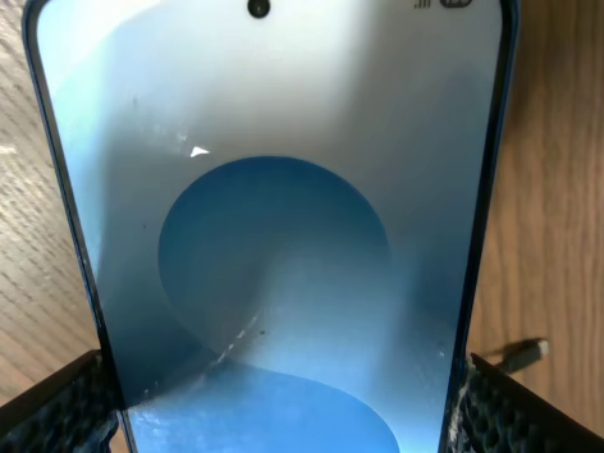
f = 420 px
1. pointing at the phone at (283, 230): required horizontal and vertical move
(Unit: centimeters) Leave out the unit. Use signs: + is left and up.
[+0.0, +4.0]
